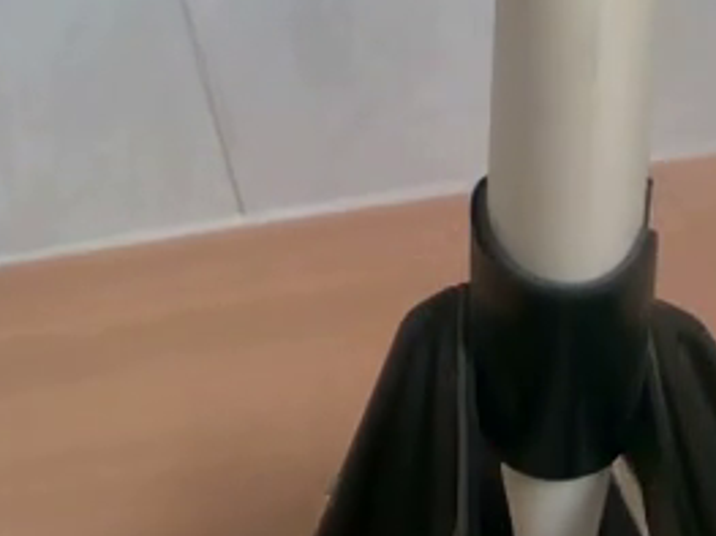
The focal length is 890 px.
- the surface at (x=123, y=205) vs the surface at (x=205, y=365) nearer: surface at (x=205, y=365)
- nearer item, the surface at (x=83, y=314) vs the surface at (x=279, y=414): surface at (x=279, y=414)
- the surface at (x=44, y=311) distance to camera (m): 0.61
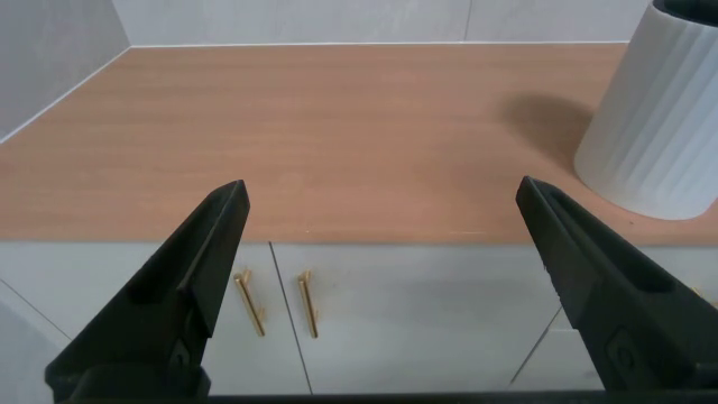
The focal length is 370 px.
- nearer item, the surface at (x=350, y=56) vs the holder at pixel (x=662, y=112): holder at pixel (x=662, y=112)
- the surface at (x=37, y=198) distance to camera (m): 0.46
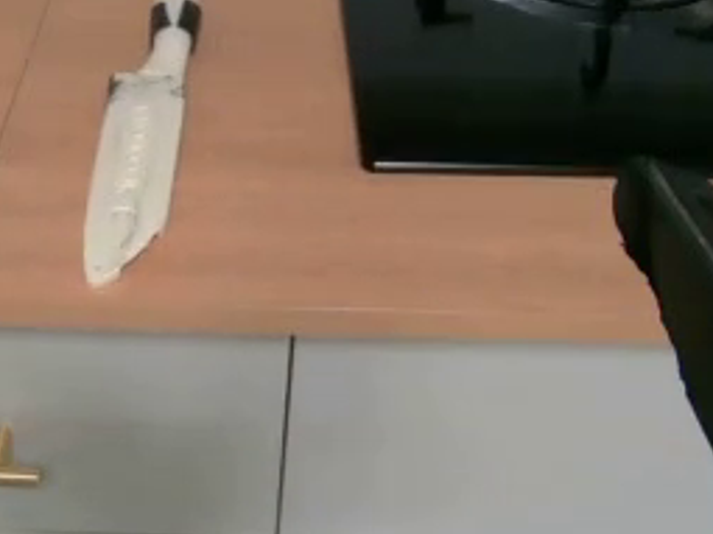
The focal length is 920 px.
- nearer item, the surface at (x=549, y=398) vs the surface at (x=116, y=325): surface at (x=116, y=325)
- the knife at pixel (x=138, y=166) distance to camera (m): 0.45
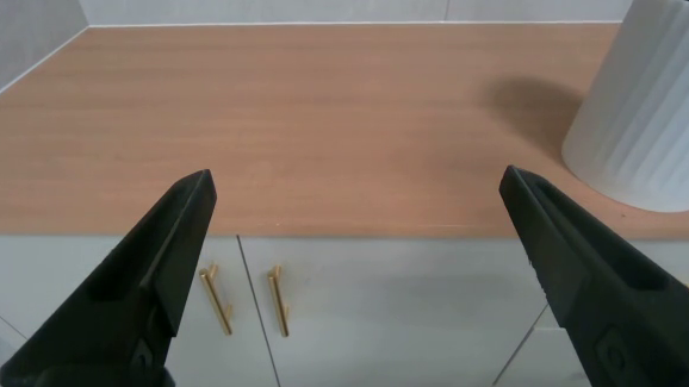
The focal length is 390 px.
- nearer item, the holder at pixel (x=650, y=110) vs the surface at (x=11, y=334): holder at pixel (x=650, y=110)
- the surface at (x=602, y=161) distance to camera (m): 0.43
